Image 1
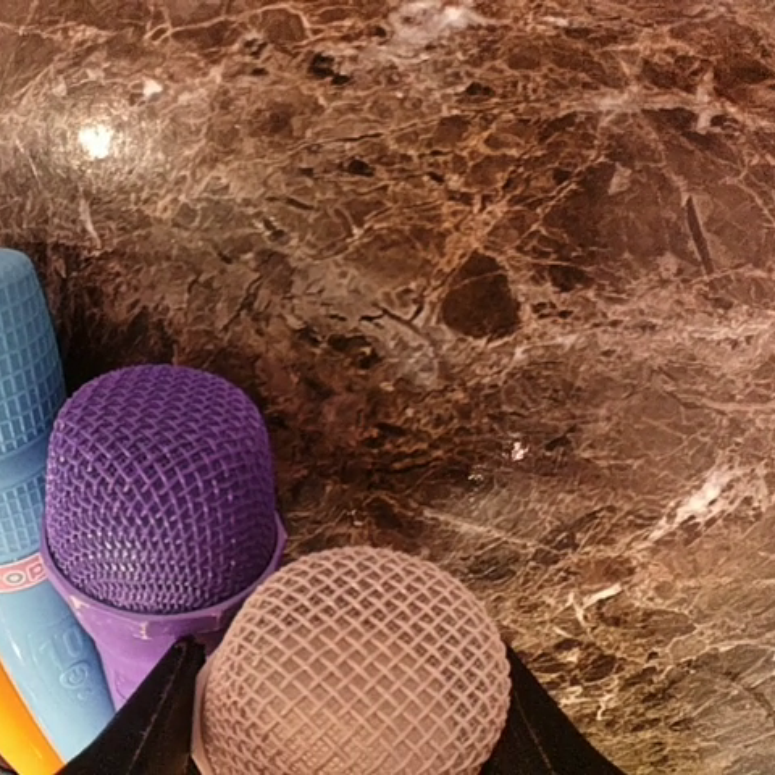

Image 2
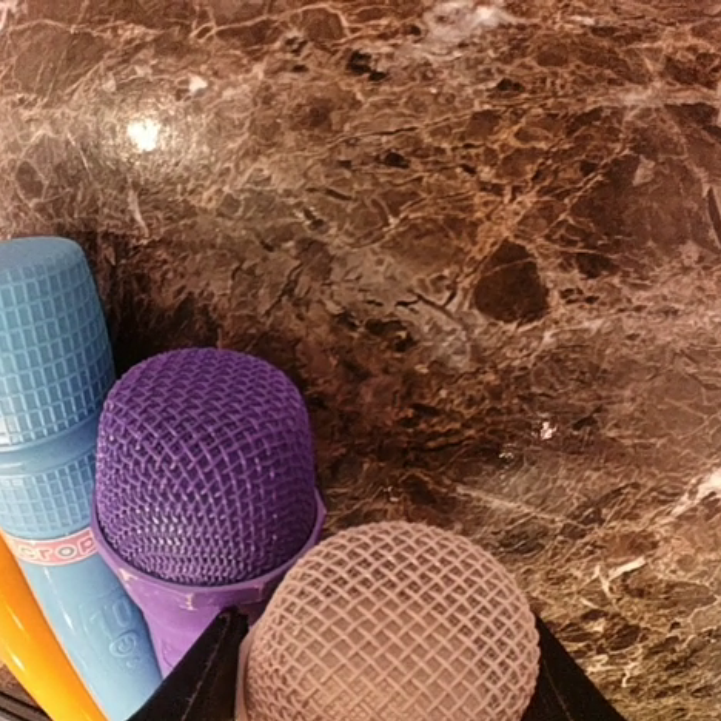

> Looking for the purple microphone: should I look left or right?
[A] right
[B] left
B
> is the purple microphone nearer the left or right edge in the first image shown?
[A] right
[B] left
B
